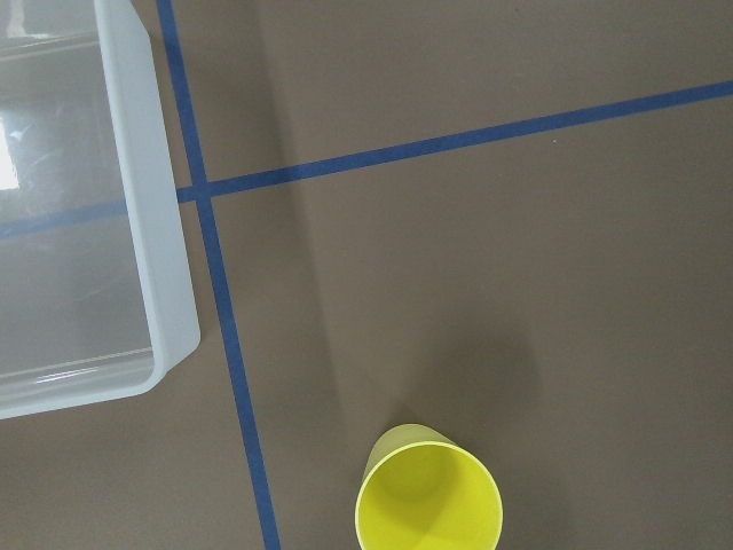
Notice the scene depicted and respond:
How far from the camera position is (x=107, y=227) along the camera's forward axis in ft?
1.161

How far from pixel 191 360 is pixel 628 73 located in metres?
0.358

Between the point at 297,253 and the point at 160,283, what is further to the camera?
the point at 297,253

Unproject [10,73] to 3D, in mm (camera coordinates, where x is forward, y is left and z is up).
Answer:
(353, 238, 136)

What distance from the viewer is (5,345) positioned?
0.350 m

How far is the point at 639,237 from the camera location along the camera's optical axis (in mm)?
368

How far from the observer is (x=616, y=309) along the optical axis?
36.7 centimetres

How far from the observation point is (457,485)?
0.333 meters

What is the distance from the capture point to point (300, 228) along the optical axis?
36.0 cm

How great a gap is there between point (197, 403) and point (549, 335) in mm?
242

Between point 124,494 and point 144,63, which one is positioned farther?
point 124,494

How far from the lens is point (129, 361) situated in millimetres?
350

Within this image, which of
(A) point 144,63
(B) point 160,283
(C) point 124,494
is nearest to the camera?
(B) point 160,283

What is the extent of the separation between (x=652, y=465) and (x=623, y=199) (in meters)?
0.184

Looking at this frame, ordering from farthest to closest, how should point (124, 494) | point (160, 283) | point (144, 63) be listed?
point (124, 494) > point (144, 63) > point (160, 283)

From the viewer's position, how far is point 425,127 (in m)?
0.364

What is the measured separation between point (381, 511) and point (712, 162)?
0.328 m

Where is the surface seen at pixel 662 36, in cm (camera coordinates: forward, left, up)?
(37.2, -20.7, 17.0)

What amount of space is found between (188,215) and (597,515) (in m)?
0.344

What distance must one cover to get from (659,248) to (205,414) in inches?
12.97

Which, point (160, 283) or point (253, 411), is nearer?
point (160, 283)

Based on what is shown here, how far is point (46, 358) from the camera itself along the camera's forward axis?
1.151 feet

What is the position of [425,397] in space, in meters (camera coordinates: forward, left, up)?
(0.360, -0.039, -0.080)
